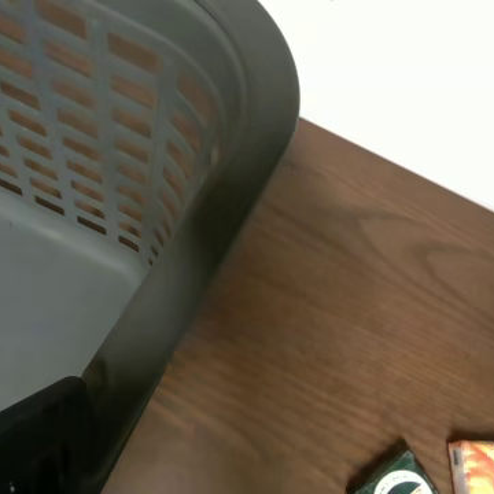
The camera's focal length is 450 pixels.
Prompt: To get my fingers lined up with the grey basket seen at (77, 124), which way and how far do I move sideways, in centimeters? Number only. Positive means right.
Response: -12.8

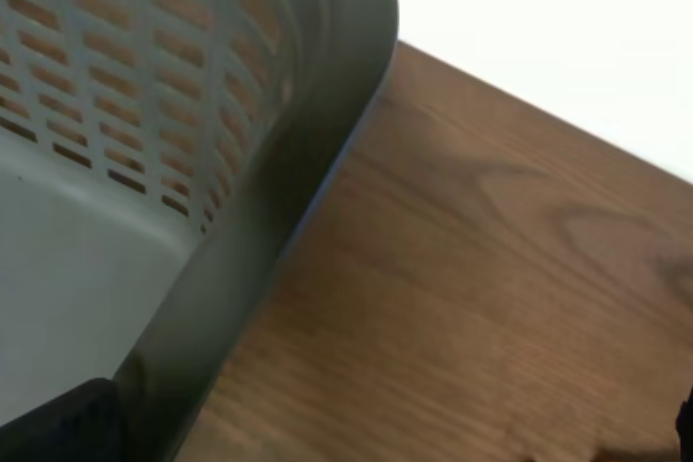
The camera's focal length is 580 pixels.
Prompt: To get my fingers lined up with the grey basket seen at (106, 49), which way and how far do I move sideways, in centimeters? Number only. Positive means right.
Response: -13.0

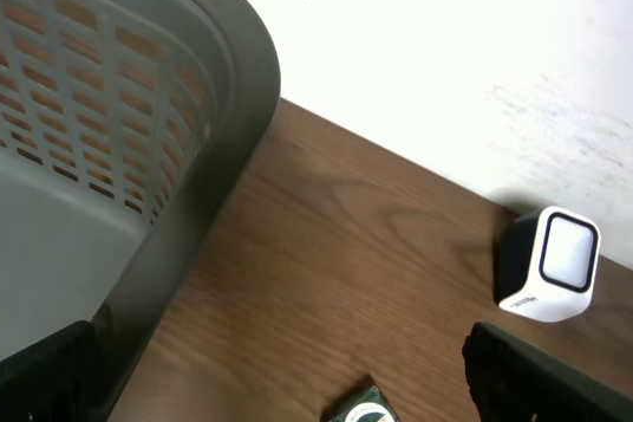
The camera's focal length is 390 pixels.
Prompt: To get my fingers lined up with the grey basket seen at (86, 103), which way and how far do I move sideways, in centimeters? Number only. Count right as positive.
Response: -12.6

